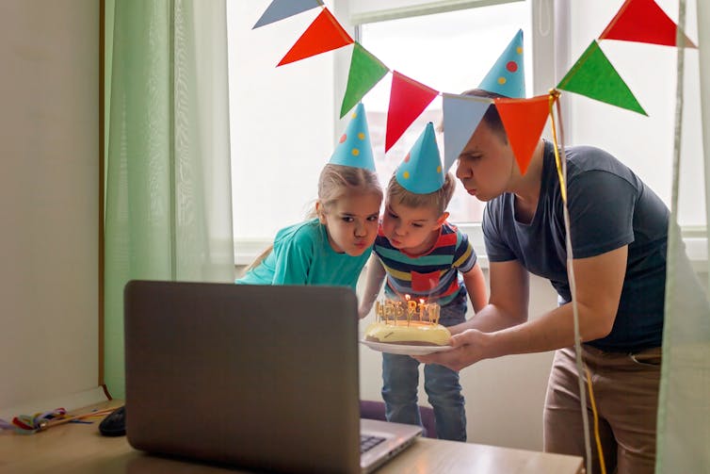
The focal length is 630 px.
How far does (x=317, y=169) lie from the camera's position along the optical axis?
2307 millimetres

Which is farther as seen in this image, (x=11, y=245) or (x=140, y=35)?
(x=140, y=35)

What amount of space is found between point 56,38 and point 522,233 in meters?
1.15

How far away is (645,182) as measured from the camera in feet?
6.06

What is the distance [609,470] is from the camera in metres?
1.49

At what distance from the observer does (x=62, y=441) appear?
100cm

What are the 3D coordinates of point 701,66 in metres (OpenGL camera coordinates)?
(0.53, 0.26, -0.96)

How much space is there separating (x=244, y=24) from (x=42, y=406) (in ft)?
4.92

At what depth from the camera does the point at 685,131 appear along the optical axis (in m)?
0.98

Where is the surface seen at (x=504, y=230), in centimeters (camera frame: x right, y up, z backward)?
(36, 2, -153)

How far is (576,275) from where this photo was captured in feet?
4.21

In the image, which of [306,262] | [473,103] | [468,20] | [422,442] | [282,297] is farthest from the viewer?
[468,20]

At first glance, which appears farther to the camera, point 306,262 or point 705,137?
point 306,262

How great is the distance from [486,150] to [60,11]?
3.33 ft

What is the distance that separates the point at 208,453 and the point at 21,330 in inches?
29.2

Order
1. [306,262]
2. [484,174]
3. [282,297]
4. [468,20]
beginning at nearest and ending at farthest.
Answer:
[282,297]
[484,174]
[306,262]
[468,20]

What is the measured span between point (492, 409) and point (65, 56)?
1609mm

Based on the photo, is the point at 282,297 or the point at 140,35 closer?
the point at 282,297

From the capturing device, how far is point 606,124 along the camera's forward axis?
1.90m

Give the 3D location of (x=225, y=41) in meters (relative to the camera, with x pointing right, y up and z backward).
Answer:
(-0.33, 0.49, -1.59)

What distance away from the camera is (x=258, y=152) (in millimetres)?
2352

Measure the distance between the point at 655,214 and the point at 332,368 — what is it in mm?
929

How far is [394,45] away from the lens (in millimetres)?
2242
